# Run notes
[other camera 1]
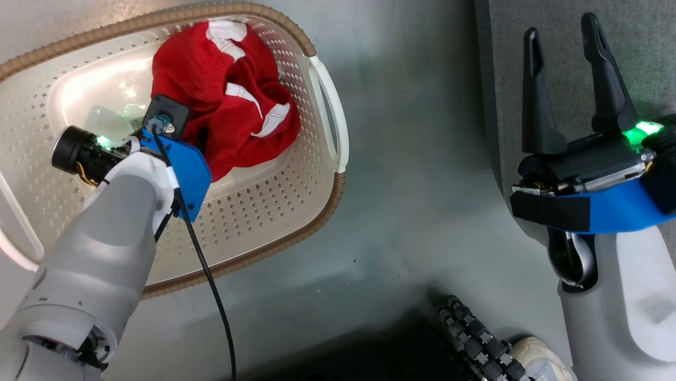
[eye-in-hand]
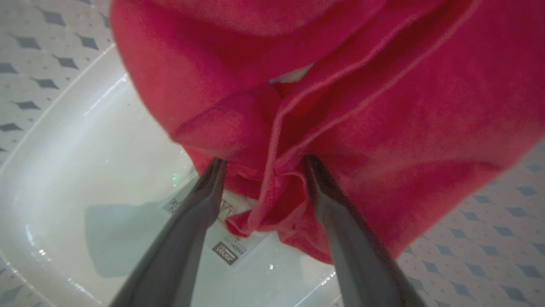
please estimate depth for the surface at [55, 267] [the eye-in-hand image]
0.112 m.
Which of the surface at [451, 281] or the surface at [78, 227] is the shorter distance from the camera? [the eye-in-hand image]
The surface at [451, 281].
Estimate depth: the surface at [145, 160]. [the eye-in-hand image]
0.125 m.
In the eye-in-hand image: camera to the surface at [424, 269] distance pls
0.111 m.
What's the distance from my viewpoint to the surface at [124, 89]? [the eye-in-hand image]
0.115 m.
